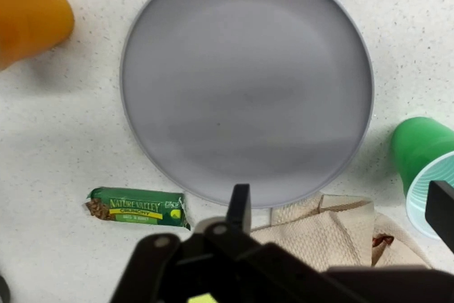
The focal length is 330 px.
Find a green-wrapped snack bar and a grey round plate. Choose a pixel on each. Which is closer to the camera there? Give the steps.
Green-wrapped snack bar: pixel (139, 207), depth ≈ 40.9 cm
Grey round plate: pixel (247, 90), depth ≈ 35.5 cm
Depths: 35.5 < 40.9
Closer: grey round plate
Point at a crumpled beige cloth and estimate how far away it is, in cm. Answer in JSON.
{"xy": [318, 234], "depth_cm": 41.1}
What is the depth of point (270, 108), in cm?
36.2
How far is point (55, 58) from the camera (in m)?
0.35
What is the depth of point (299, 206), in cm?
41.6
